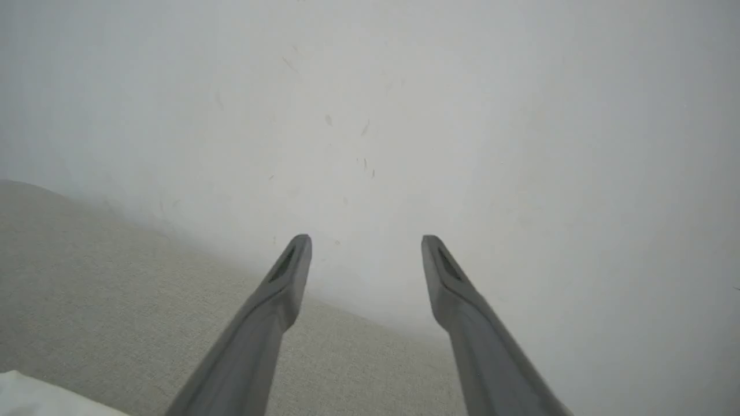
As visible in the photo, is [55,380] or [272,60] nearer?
[55,380]

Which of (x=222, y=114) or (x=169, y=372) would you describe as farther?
(x=222, y=114)

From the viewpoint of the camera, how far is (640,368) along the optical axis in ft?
1.618

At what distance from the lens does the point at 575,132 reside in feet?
1.320

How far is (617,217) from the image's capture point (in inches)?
16.96

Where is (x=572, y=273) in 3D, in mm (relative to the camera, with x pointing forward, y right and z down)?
(465, 333, 71)

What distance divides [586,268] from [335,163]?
1.470 feet

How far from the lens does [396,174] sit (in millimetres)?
457

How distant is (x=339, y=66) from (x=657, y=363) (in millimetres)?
750

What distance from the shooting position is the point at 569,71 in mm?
381

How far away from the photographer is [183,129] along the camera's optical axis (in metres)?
0.522

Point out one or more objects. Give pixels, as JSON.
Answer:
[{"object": "garment", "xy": [35, 399]}]

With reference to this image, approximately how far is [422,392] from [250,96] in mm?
518

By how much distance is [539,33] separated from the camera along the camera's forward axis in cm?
37.1

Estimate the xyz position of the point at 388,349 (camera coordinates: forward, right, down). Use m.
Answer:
(0.387, 0.025, 0.161)

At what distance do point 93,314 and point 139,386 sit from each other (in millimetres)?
119

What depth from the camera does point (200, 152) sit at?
53.0 cm

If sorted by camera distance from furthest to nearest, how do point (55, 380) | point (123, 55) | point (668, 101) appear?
point (123, 55)
point (668, 101)
point (55, 380)
